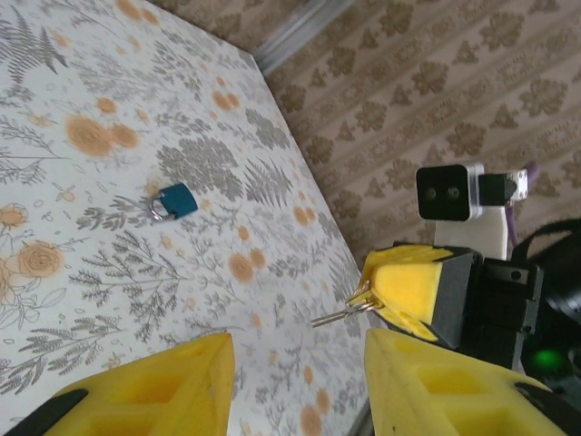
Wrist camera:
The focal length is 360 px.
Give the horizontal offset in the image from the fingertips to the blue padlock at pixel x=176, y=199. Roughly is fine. left by 13 cm
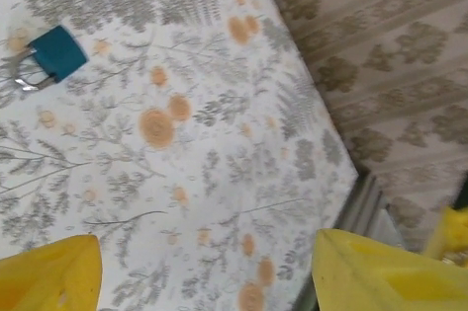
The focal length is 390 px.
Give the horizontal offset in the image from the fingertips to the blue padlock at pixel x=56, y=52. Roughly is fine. left by 11 cm
